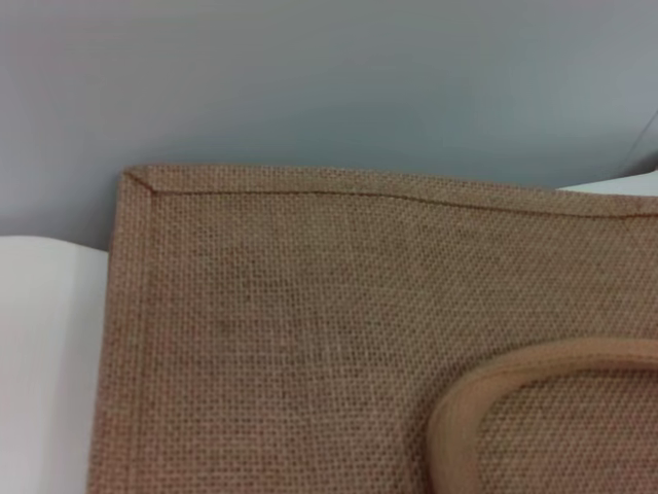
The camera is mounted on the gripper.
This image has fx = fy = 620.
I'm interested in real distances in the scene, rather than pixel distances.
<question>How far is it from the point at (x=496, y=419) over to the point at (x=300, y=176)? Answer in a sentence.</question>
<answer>That's roughly 13.2 centimeters.</answer>
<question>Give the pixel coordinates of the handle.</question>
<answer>(x=463, y=413)</answer>
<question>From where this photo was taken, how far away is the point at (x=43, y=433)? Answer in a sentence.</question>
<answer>It's 21.6 centimeters away.</answer>
